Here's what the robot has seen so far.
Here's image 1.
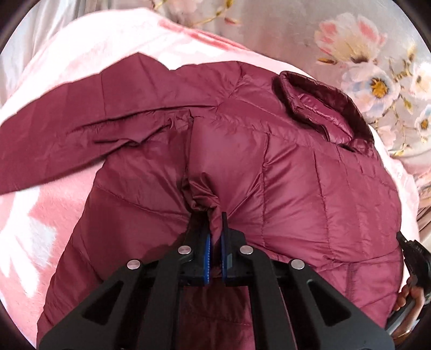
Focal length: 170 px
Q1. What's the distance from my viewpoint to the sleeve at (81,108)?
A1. 13.6 centimetres

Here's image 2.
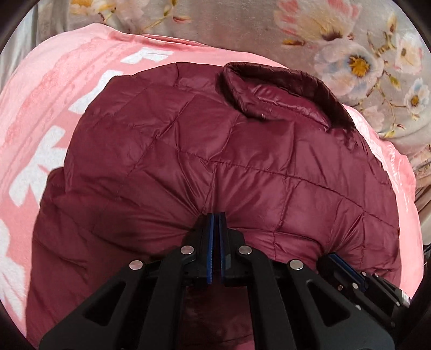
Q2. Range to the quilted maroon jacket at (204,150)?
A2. 14.1 centimetres

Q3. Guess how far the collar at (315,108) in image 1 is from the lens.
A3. 25.0 centimetres

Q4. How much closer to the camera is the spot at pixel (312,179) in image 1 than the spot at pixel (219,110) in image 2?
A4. 4.6 centimetres

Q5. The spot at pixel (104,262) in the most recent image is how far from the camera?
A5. 8.2 centimetres

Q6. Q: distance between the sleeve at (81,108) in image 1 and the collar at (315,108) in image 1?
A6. 36.7 centimetres

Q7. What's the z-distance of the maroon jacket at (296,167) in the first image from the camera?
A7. 13.3 centimetres

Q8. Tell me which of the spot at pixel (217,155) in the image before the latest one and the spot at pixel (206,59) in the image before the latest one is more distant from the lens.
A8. the spot at pixel (206,59) in the image before the latest one

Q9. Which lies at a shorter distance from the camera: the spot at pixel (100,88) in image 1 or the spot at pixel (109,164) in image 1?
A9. the spot at pixel (109,164) in image 1

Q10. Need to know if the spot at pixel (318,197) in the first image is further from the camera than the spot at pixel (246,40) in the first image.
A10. no

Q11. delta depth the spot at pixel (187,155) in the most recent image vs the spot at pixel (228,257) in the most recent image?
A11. 6.4 centimetres

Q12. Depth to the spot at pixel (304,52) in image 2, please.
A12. 26.7 centimetres

